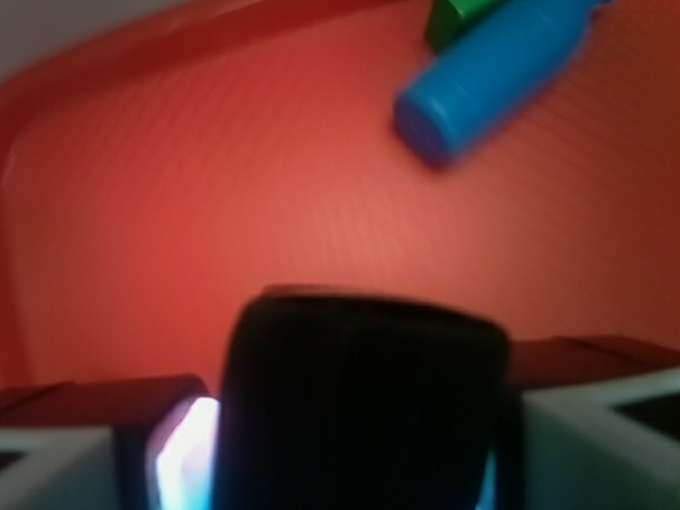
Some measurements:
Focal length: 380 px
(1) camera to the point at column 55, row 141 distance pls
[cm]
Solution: It's 16.1 cm away.
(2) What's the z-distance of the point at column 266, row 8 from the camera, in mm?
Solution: It's about 158 mm away.
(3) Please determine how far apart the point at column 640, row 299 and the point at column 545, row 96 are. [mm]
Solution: My estimate is 93 mm.
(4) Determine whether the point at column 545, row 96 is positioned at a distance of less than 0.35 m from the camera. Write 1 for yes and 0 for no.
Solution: 1
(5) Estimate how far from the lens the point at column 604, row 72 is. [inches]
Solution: I'd estimate 6.2 in.
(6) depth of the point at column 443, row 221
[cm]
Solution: About 15.6 cm.
